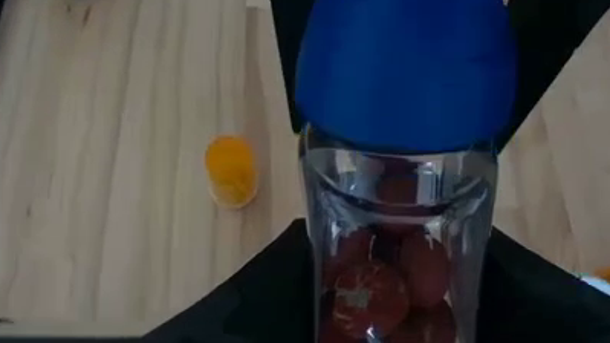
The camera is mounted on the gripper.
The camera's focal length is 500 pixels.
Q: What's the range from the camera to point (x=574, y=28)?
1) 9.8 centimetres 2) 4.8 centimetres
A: 1)
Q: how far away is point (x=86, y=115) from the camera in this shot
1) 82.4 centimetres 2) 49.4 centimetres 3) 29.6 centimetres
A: 2)
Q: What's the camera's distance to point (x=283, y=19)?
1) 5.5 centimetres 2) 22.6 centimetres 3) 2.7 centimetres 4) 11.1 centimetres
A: 4)
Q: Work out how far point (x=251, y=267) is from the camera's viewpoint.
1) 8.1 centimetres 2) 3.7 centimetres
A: 1)
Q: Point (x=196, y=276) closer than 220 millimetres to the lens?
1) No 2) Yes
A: 1)
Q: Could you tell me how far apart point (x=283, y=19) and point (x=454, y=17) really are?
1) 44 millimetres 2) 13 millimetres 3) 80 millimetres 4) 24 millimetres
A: 1)
